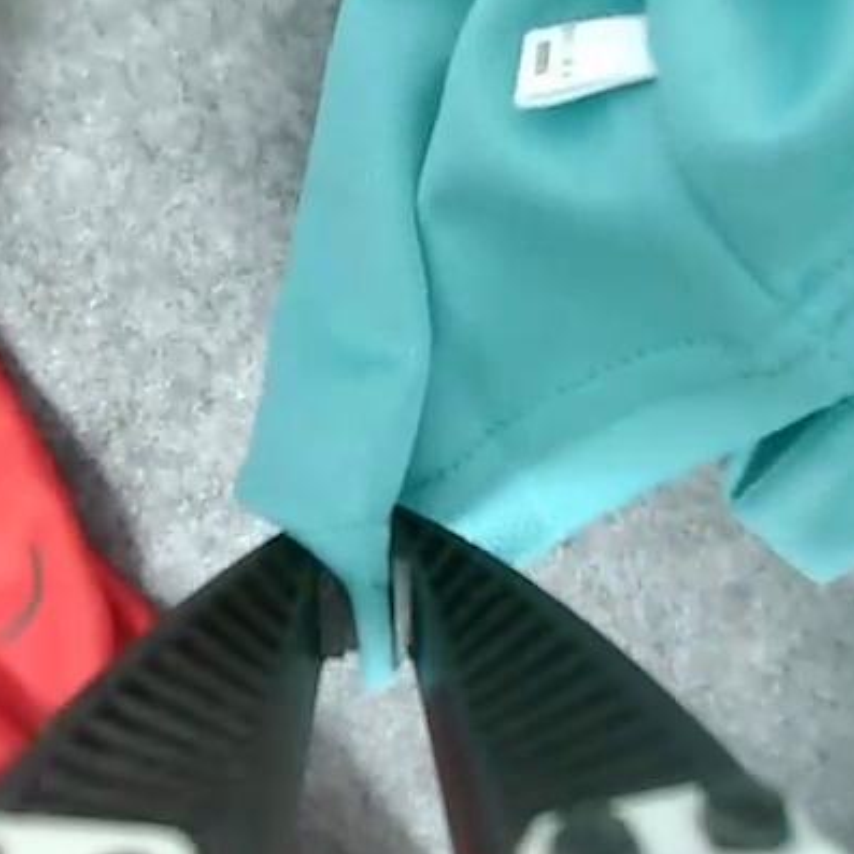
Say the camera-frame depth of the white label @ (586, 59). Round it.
roughly 0.13 m

